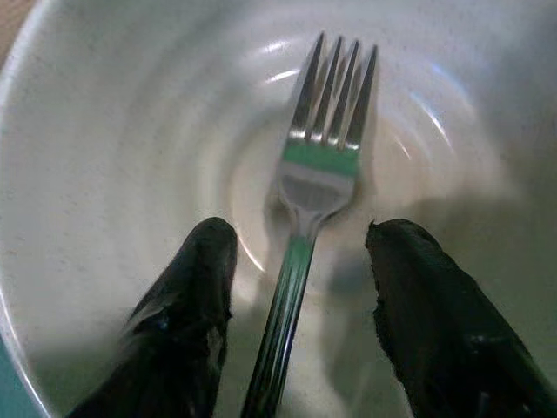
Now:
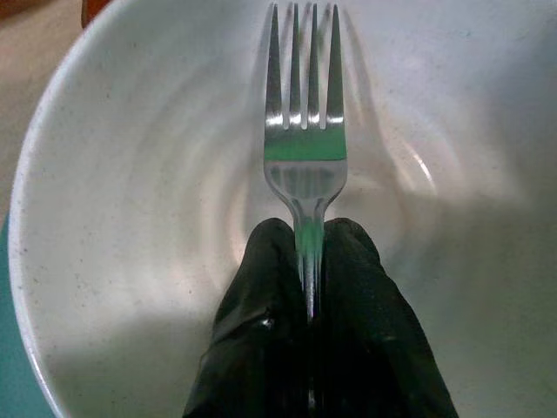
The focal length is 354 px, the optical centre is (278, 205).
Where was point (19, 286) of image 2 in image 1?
out of view
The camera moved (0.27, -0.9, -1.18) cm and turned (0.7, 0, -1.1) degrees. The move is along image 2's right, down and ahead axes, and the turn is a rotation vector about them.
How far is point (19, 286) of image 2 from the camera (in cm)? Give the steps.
Match in image 1: out of view, so can't triangulate
Estimated depth ≈ 8.1 cm
